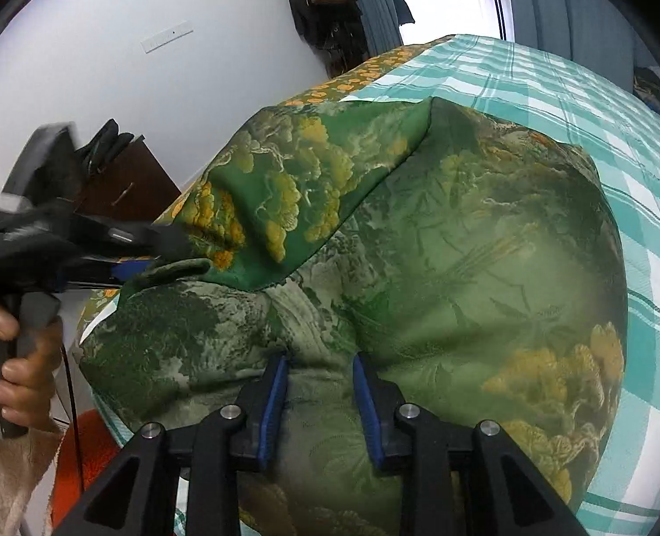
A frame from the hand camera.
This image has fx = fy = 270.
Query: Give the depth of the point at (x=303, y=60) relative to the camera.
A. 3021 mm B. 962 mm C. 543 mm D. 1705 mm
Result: D. 1705 mm
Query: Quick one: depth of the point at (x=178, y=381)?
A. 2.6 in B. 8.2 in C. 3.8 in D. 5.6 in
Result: C. 3.8 in
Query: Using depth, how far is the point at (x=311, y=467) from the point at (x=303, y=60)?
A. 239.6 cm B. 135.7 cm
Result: A. 239.6 cm
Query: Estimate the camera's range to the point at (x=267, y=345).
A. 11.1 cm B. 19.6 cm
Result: A. 11.1 cm
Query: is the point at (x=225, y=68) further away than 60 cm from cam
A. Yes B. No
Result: A. Yes
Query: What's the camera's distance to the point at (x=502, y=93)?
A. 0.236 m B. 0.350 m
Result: B. 0.350 m
